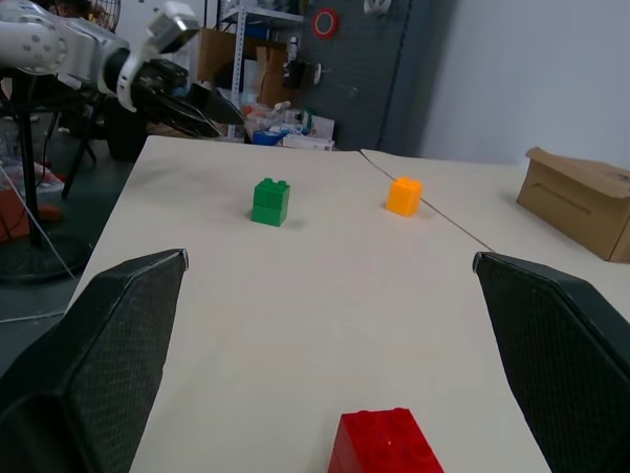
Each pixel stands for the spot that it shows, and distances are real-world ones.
As the crow flies, the spot at pixel <176, 264> to the spot at pixel <144, 408> is 32 mm.
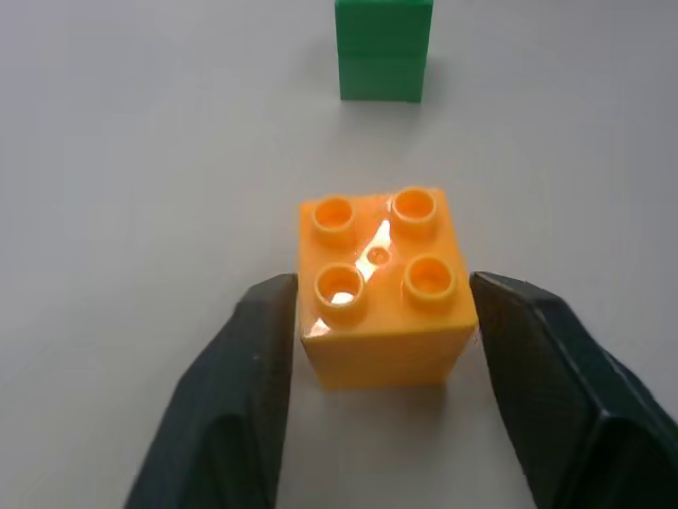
As the crow flies, the spot at pixel <341, 83> to the spot at pixel <438, 404> is 113 mm.
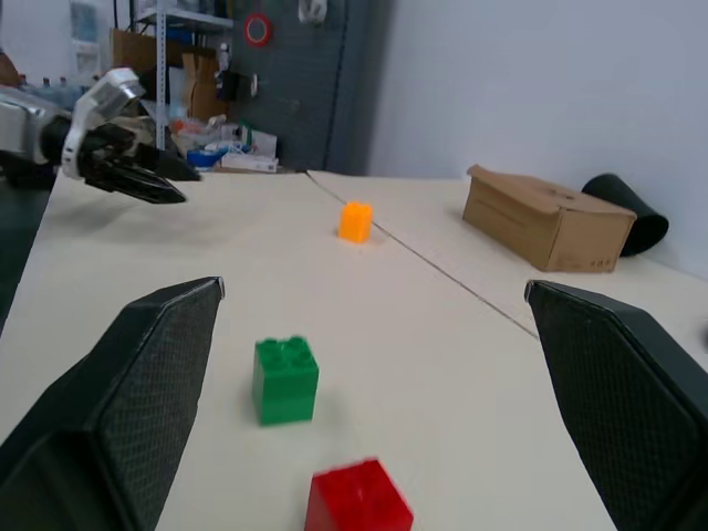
As the crow flies, the spot at pixel <516, 242> to the spot at pixel <424, 251> is 140 mm.
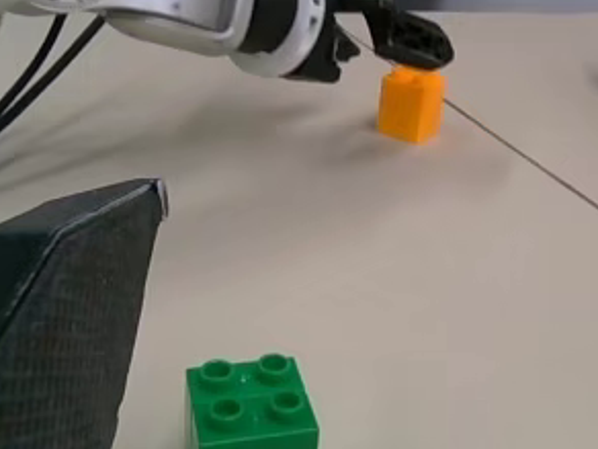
As the crow flies, the spot at pixel <439, 93> to the spot at pixel <558, 183> is 93 mm.
